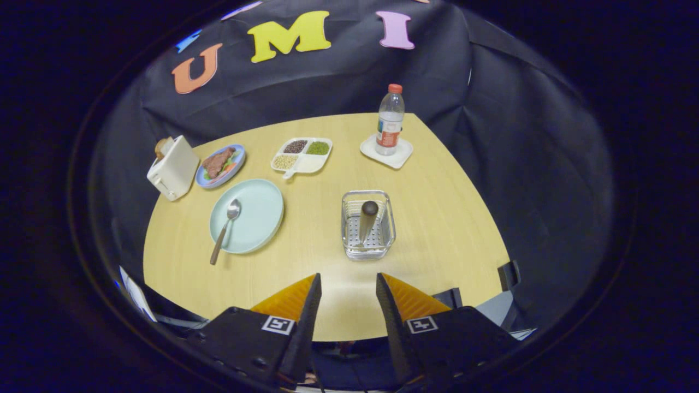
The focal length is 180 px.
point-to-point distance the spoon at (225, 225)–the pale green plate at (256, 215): 8.1 cm
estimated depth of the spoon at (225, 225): 30.7 cm
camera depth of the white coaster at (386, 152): 44.3 cm
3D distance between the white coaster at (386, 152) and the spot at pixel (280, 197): 29.2 cm
